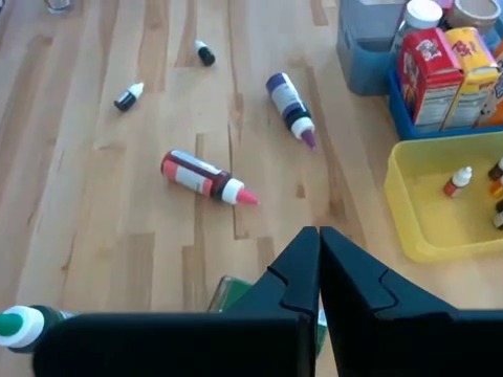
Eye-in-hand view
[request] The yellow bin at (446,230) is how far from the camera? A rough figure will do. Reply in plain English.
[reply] Somewhere near 39 centimetres.
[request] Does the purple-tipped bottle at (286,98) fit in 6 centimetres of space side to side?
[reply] Yep
